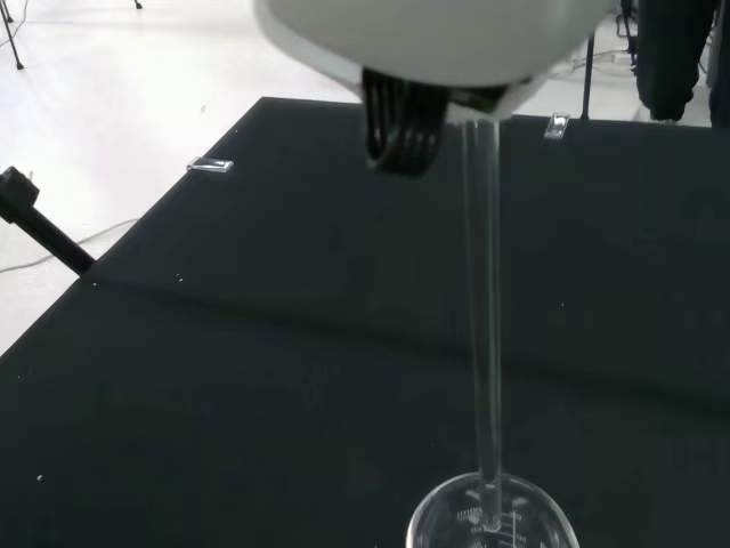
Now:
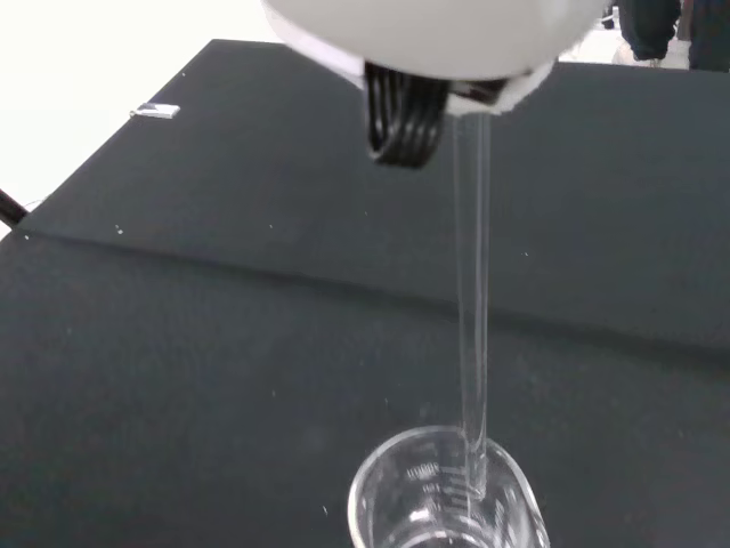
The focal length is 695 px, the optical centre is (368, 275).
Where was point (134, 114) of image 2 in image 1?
[190, 168]
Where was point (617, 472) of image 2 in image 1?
[652, 518]
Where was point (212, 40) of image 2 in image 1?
[262, 98]
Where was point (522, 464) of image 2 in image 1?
[562, 508]
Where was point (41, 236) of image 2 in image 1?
[107, 283]
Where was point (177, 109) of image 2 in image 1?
[230, 163]
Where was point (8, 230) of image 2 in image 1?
[76, 277]
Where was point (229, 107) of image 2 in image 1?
[279, 163]
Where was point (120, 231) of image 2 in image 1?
[180, 279]
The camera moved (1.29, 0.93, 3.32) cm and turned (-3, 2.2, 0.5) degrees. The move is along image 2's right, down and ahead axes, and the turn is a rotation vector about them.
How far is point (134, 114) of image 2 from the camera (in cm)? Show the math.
Match in image 1: (190, 168)
Lens distortion: small
With the camera's turn undone = (190, 168) rotated by (3, -2.2, -0.5) degrees = (158, 131)
Shift in x = 158 − 134 = 24 px
Pixels from centre = 158 − 368 = -210 px
Depth = (focal length × move right − pixels from centre × move ahead) ÷ shift = (695 × 1.29 − (-210) × 3.32) ÷ 24 = (896.55 − (-697.2)) ÷ 24 = 1593.75 ÷ 24 = 66.4 cm
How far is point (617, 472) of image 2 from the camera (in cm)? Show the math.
Match in image 1: (652, 518)
Lens distortion: small
With the camera's turn undone = (652, 518) rotated by (3, -2.2, -0.5) degrees = (619, 472)
Shift in x = 619 − 617 = 2 px, too small to triangulate
Depth ≈ 36.3 cm
